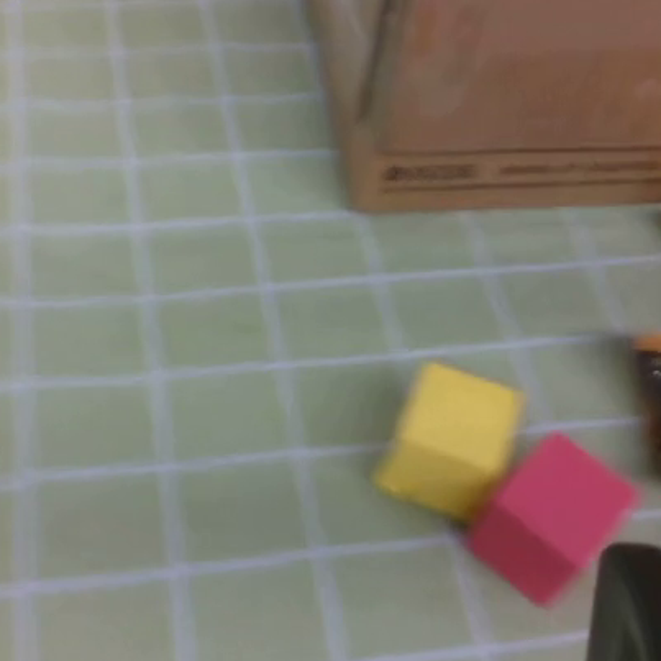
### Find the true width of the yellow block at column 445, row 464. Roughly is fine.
Around 4 cm across.

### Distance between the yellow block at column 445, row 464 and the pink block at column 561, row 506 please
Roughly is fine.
Approximately 4 cm.

